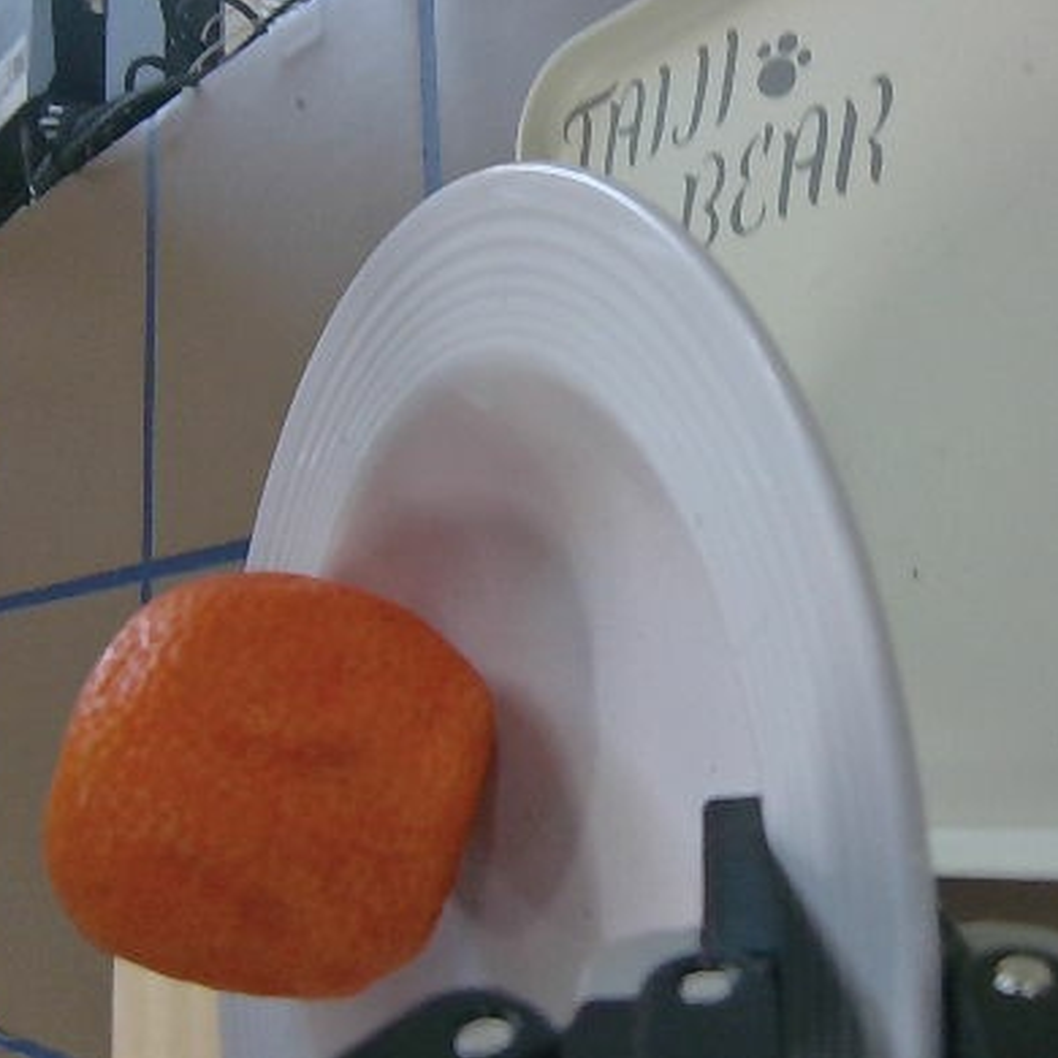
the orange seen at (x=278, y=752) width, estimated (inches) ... 3.0
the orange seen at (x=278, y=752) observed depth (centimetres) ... 23.1
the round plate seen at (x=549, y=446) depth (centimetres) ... 20.5
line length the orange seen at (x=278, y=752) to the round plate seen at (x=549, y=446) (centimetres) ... 8.3
